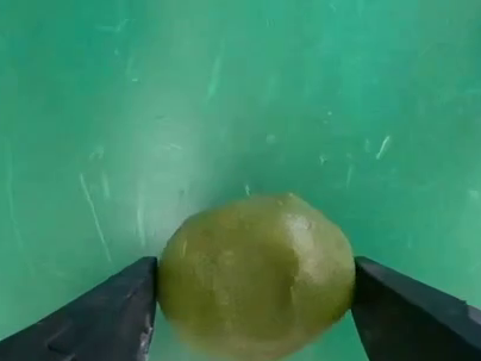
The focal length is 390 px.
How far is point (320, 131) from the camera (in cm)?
13.3
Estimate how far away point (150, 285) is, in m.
0.095
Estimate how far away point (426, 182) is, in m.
0.132
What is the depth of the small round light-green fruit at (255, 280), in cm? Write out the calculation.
Real size ≈ 5.0 cm
Edge pixels: (159, 294), (353, 266)
Size in the image = √((353 − 159)² + (294 − 266)²) = 196 px
Depth = focal length × real size ÷ size in the image = 390 × 5.0 ÷ 196 = 9.9 cm
